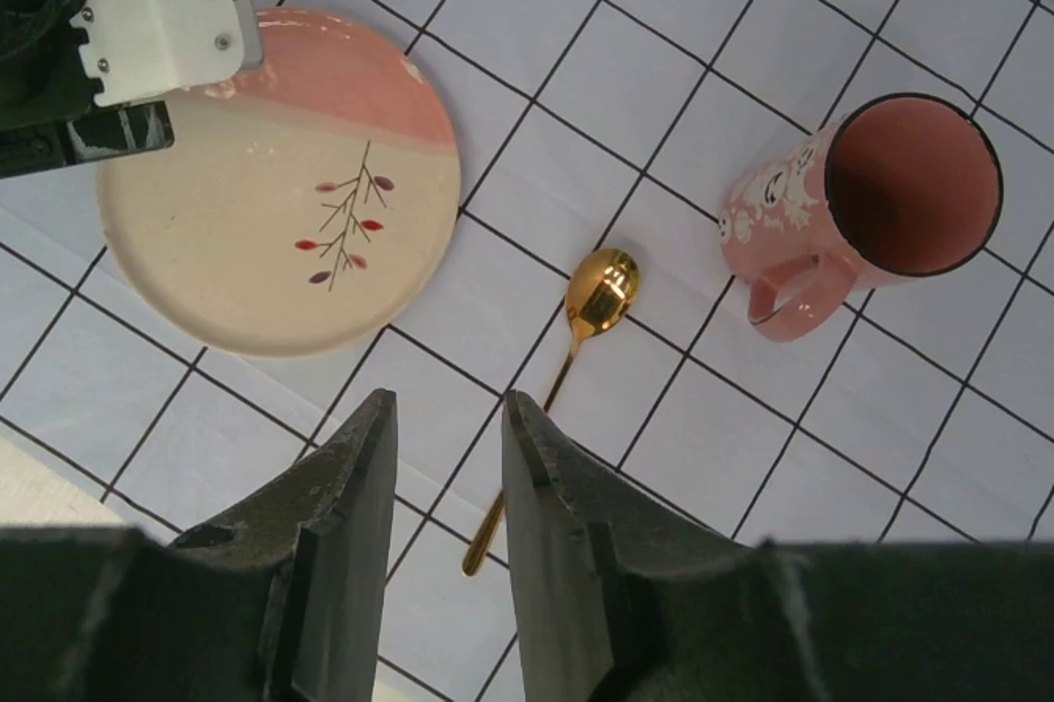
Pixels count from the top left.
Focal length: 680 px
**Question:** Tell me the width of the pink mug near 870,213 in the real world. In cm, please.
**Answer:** about 7.8 cm

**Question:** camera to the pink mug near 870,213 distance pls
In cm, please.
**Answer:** about 37.4 cm

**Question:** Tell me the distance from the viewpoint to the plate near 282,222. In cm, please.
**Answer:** about 40.0 cm

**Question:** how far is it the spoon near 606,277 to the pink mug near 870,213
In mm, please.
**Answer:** about 149 mm

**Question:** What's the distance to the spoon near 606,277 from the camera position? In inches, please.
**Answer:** about 15.4 in

